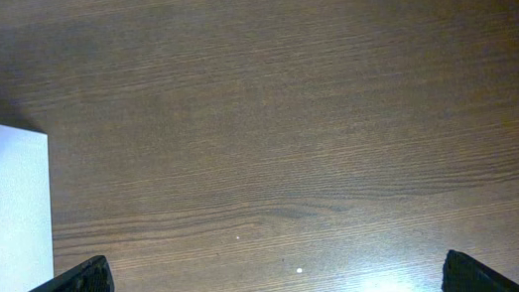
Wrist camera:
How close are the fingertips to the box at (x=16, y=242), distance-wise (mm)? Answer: 321 millimetres
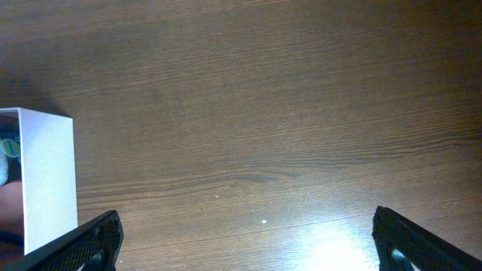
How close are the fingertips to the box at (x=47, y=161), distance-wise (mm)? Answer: 324 millimetres
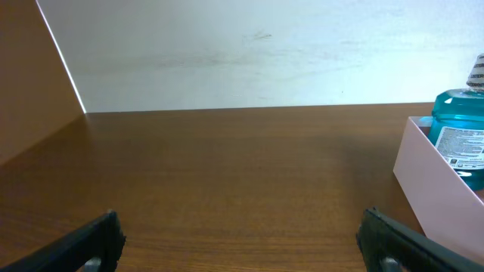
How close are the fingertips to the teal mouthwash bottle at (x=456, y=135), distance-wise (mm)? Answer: 317 millimetres
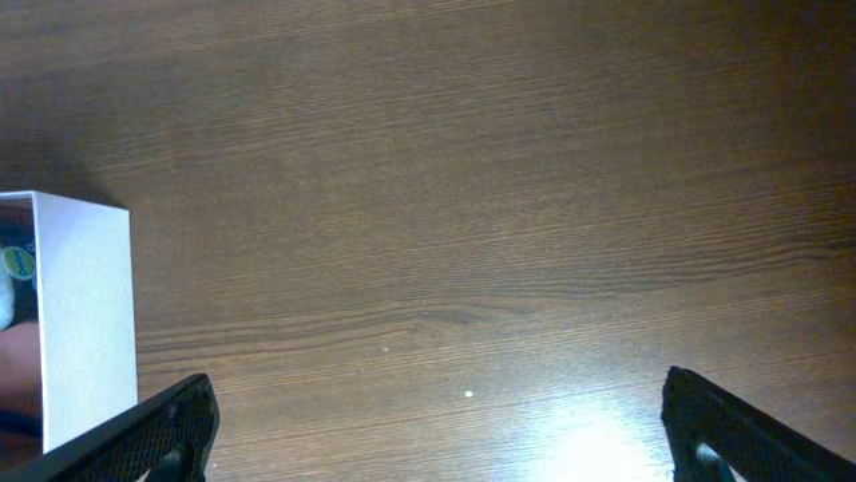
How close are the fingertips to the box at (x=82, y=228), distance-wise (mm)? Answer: 333 millimetres
